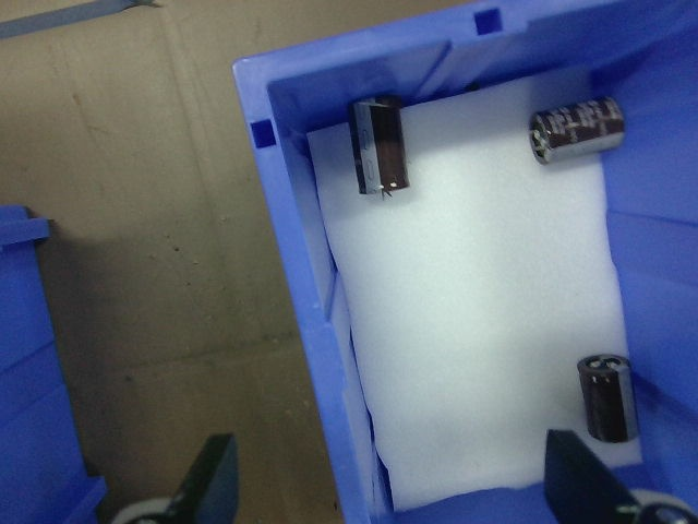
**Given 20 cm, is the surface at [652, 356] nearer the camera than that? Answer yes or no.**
no

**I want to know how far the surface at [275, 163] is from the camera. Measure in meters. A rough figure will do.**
0.19 m

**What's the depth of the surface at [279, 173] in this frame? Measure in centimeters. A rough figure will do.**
19 cm

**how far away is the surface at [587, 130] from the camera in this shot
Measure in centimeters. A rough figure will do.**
26 cm

